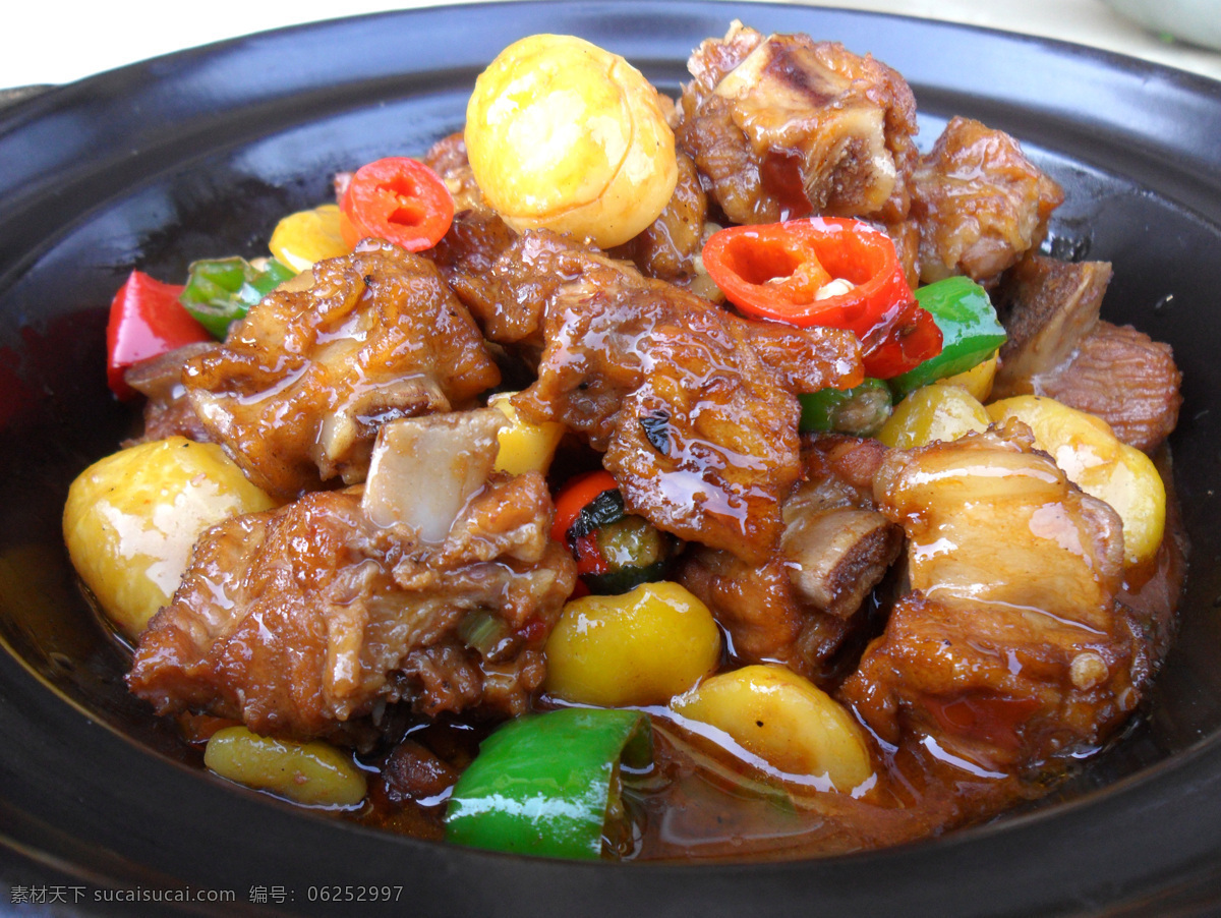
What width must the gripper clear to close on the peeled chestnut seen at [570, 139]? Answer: 27 millimetres
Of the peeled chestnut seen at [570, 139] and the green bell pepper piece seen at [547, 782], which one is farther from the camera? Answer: The peeled chestnut
